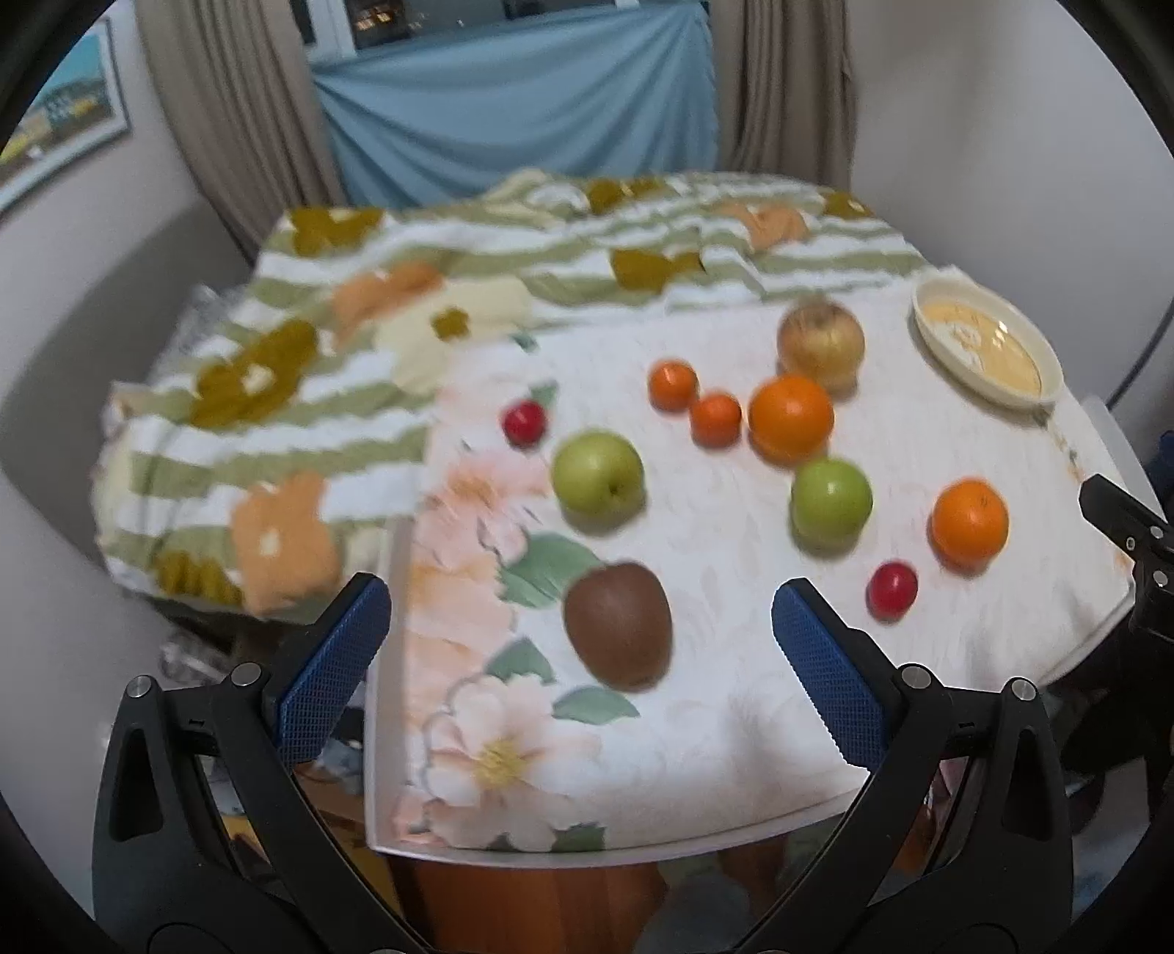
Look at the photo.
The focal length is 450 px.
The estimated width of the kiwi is 5 centimeters.
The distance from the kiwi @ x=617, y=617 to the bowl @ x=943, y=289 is 50 centimeters.
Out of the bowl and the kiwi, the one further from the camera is the bowl.
